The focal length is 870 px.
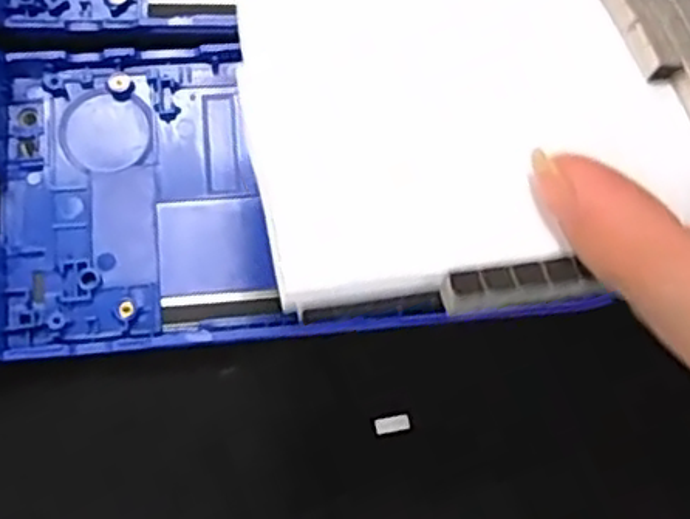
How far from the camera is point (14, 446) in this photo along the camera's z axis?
222 millimetres

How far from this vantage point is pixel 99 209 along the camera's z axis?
0.746ft

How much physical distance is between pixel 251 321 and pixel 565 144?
0.093 meters

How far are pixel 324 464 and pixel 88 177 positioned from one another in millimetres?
96

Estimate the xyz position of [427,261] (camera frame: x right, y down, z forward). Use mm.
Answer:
(15, 0, 156)

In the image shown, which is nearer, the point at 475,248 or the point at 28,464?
the point at 475,248

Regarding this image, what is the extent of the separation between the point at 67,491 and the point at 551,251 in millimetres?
136

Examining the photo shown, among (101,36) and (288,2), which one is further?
(101,36)

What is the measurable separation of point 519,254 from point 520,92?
0.132 ft

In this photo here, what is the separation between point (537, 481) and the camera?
0.232 m

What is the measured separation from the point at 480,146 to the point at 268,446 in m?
0.100

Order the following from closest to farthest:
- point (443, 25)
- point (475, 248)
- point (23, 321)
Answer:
point (475, 248)
point (443, 25)
point (23, 321)

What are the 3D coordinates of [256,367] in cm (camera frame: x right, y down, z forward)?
(-2.3, 2.8, 23.1)

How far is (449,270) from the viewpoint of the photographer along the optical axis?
0.511 feet

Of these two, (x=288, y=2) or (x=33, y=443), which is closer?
(x=288, y=2)

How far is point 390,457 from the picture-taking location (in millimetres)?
229

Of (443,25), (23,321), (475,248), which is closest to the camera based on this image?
(475,248)

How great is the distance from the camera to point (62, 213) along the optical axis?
226mm

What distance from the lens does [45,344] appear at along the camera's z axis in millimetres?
216

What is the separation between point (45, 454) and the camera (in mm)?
222

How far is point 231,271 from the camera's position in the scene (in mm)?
228

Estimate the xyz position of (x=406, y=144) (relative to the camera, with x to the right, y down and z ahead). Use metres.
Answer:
(0.012, -0.023, 0.171)

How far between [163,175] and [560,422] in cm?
12.4
